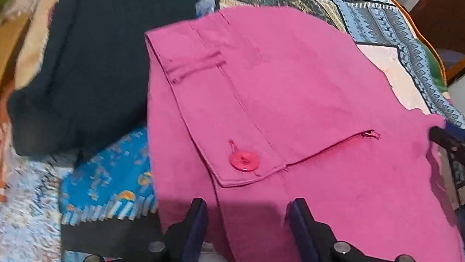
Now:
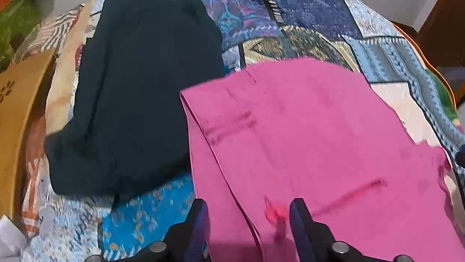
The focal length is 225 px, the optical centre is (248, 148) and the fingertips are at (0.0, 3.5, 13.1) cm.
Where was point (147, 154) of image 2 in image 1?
[107, 103]
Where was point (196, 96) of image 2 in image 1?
[161, 36]
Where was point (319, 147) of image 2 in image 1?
[299, 95]
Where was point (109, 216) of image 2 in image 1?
[70, 175]
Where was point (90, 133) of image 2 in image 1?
[52, 88]
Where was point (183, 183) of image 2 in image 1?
[142, 133]
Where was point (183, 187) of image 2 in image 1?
[141, 137]
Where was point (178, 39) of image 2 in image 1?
out of view
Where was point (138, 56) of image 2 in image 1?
[108, 6]
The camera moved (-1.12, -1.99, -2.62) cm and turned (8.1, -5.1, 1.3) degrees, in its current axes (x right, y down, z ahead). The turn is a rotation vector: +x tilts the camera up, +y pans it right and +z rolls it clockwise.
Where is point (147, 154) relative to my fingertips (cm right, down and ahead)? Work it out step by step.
In image 1: (107, 103)
Lens distortion: too large to triangulate
Depth by eye: about 21.9 cm
Right of the camera: about -10.6 cm
Down from the camera: about 0.7 cm
Offset = (right, down, depth) - fingertips = (-10.6, 0.7, 21.9) - (0.0, 3.5, 13.1) = (-10.6, -2.8, 8.8) cm
Would the fingertips close on that exact spot? no
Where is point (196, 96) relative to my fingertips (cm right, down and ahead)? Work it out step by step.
In image 1: (161, 36)
Lens distortion: too large to triangulate
Depth by eye: about 21.3 cm
Right of the camera: about -5.2 cm
Down from the camera: about -5.1 cm
Offset = (right, down, depth) - fingertips = (-5.2, -5.1, 21.3) - (0.0, 3.5, 13.1) = (-5.2, -8.6, 8.2) cm
Would the fingertips close on that exact spot? no
